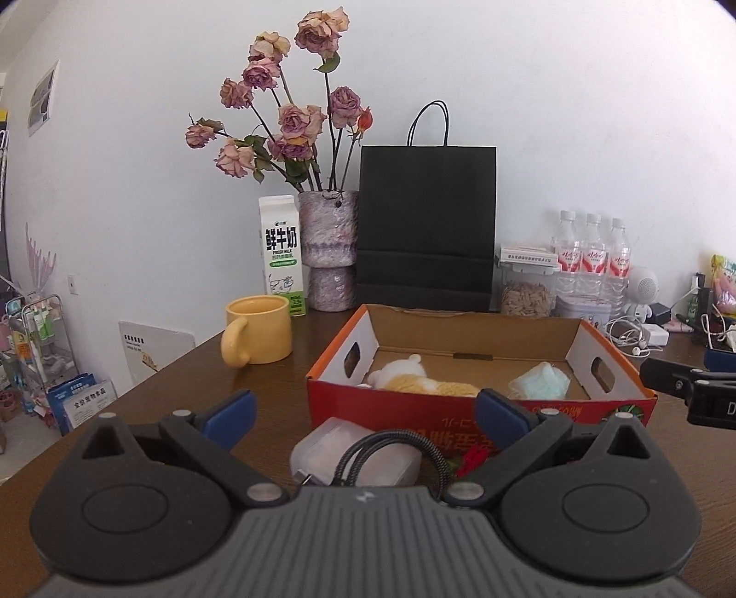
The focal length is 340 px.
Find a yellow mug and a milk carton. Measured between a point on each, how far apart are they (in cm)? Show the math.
Yellow mug: pixel (256, 335), depth ~ 45.0 cm
Milk carton: pixel (279, 241), depth ~ 61.4 cm
Difference in the image plane ~ 15.9 cm
Depth difference = 61.4 - 45.0 = 16.4 cm
Distance = sqrt(difference in the image plane**2 + depth difference**2) = sqrt(15.9**2 + 16.4**2) = 22.8 cm
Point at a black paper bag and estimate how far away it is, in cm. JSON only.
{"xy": [425, 202], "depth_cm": 58.7}
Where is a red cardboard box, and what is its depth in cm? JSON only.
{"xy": [481, 349], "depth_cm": 47.5}
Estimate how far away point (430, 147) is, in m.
0.56
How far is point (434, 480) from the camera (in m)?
0.26
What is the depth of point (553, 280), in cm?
58.6
